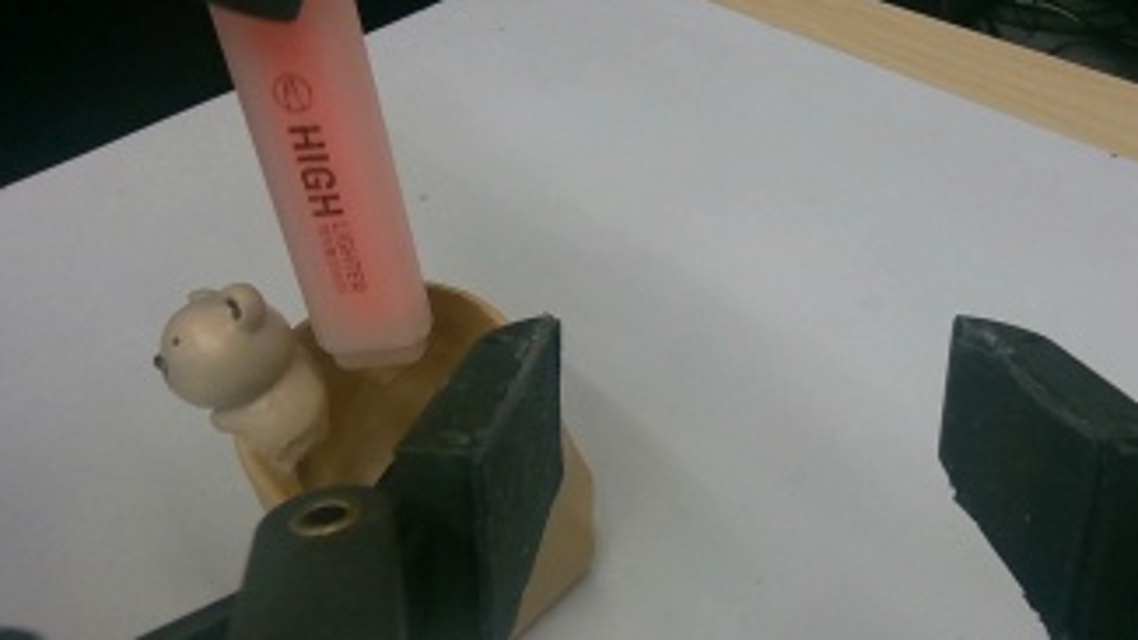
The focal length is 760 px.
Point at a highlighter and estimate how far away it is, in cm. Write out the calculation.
Pixel: (295, 61)
Edge pixels: (261, 162), (384, 132)
Size in the image = √((384 − 261)² + (162 − 132)²) = 127 px
Real size ≈ 2.4 cm
Depth = focal length × real size / size in the image = 760 × 2.4 / 127 = 14.4 cm
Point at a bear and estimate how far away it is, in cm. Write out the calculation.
Pixel: (236, 365)
Edge pixels: (179, 308), (319, 434)
Size in the image = √((319 − 179)² + (434 − 308)²) = 188 px
Real size ≈ 3.9 cm
Depth = focal length × real size / size in the image = 760 × 3.9 / 188 = 15.8 cm
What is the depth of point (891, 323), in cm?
27.6
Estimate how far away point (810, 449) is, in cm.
24.3
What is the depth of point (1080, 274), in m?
0.28
